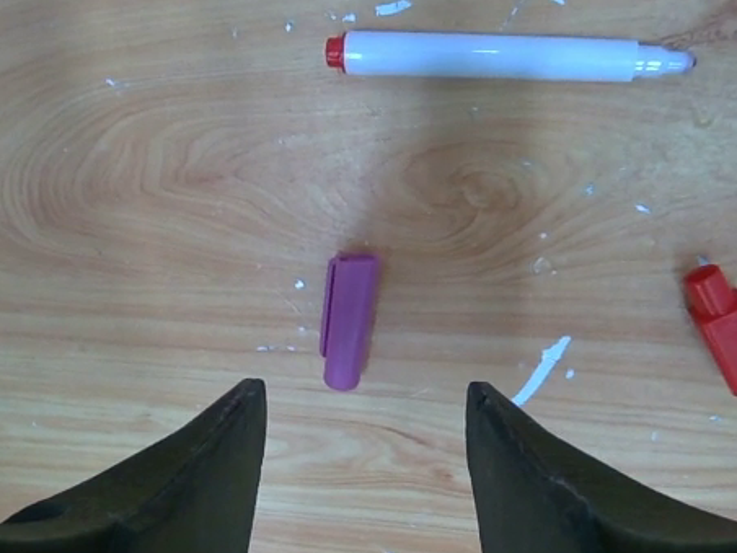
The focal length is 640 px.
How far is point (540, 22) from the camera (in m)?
0.147
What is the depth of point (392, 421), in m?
0.200
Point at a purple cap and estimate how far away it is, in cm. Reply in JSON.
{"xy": [349, 322], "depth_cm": 18.0}
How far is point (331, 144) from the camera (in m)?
0.169
